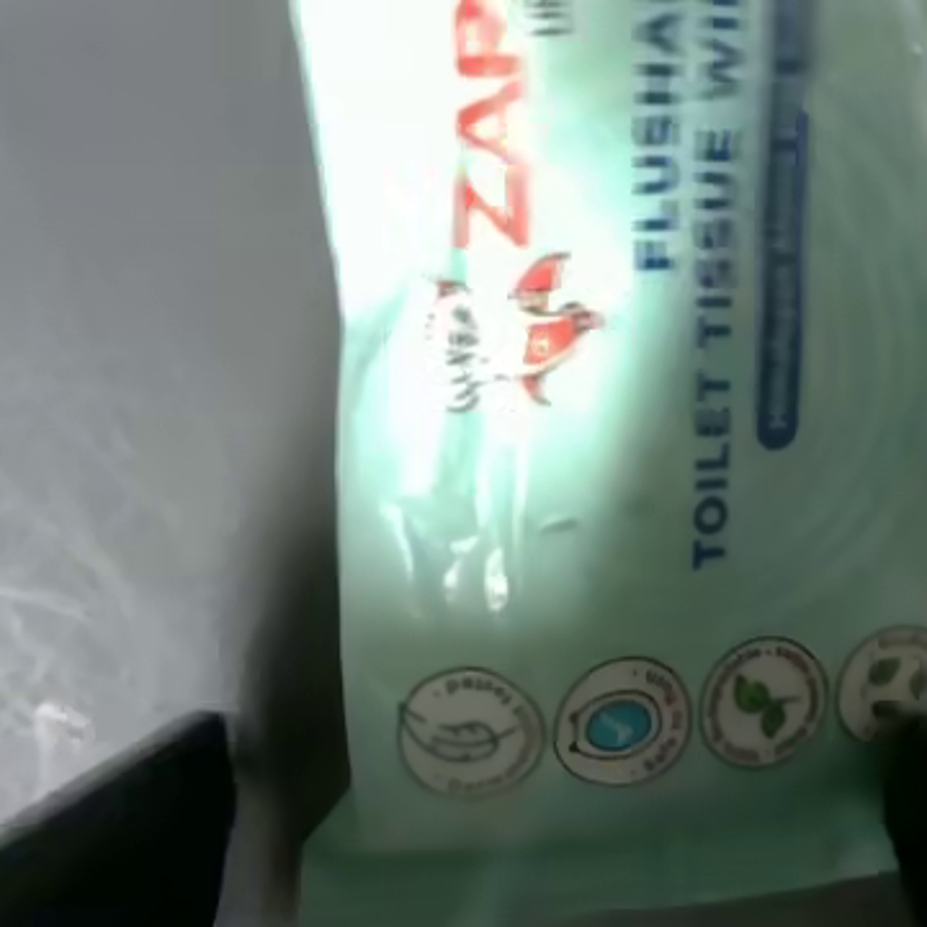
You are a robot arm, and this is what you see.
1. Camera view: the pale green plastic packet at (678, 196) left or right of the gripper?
Right.
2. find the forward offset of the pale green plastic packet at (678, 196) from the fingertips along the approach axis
0.9 cm.
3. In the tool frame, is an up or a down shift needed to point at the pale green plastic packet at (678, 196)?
Up.
